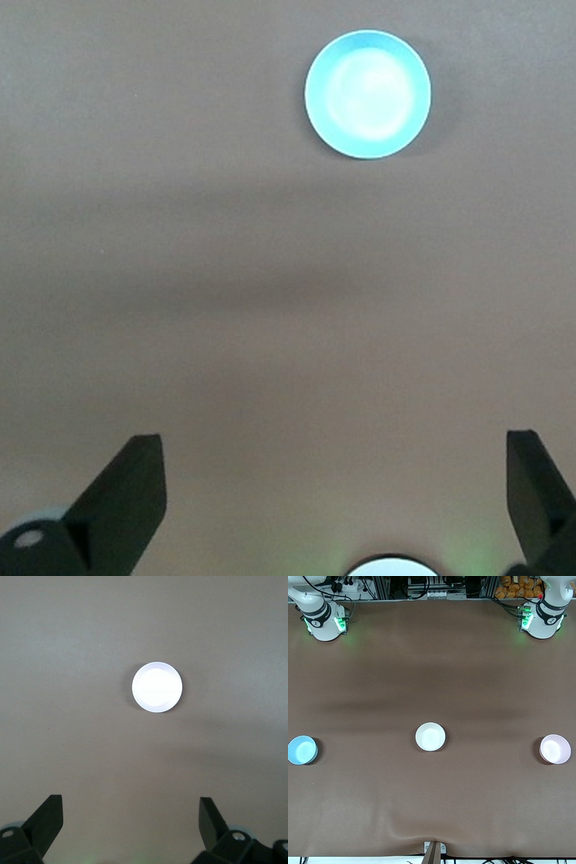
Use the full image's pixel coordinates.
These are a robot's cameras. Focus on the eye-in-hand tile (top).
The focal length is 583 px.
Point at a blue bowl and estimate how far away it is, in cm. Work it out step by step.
Location: (369, 95)
Edges: (358, 158), (376, 31)
Size in the image = sqrt((376 - 358)**2 + (158 - 31)**2) = 128 px
True size ~ 12.4 cm
Distance from the camera = focal length * true size / size in the image = 583 * 12.4 / 128 = 56.5 cm
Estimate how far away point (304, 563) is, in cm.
72.6
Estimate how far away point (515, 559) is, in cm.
71.0
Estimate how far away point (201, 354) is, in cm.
66.6
